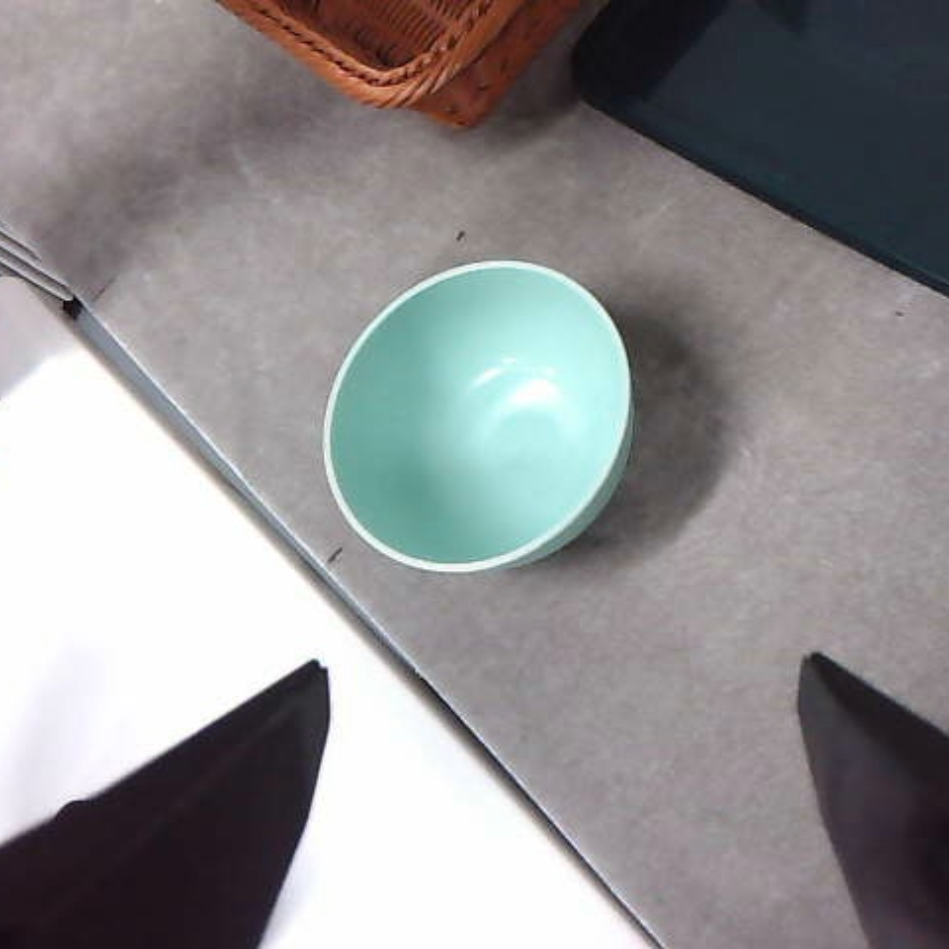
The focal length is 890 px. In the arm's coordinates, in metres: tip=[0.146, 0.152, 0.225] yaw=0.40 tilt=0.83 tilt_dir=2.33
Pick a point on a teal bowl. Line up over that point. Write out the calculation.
Teal bowl: at (479, 416)
Where the gripper would land: (777, 777)
Error right in the image ≈ -0.110 m
Error up in the image ≈ 0.145 m
Image right, in the arm's axes = (cos(yaw), sin(yaw)) = (cos(0.40), sin(0.40)) = (0.921, 0.389)
Image up, in the arm's axes = (-sin(yaw), cos(yaw)) = (-0.389, 0.921)
Move = error right × image right + error up × image up = -0.110 × (0.921, 0.389) + 0.145 × (-0.389, 0.921) = (-0.158, 0.091) m
New position = tip + move = (0.146, 0.152) + (-0.158, 0.091) = (-0.012, 0.243) m
Distance to move = √((-0.158)² + 0.091²) = 0.182 m
Already lined up (within 0.02 m)? 0.182 ≥ 0.02, so no
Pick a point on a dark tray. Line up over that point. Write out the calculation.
Dark tray: at (904, 139)
Where the gripper would land: (777, 777)
Error right in the image ≈ 0.071 m
Error up in the image ≈ 0.237 m
Image right, in the arm's axes = (cos(yaw), sin(yaw)) = (cos(0.40), sin(0.40)) = (0.921, 0.389)
Image up, in the arm's axes = (-sin(yaw), cos(yaw)) = (-0.389, 0.921)
Move = error right × image right + error up × image up = 0.071 × (0.921, 0.389) + 0.237 × (-0.389, 0.921) = (-0.027, 0.246) m
New position = tip + move = (0.146, 0.152) + (-0.027, 0.246) = (0.119, 0.398) m
Distance to move = √((-0.027)² + 0.246²) = 0.247 m
Already lined up (within 0.02 m)? 0.247 ≥ 0.02, so no
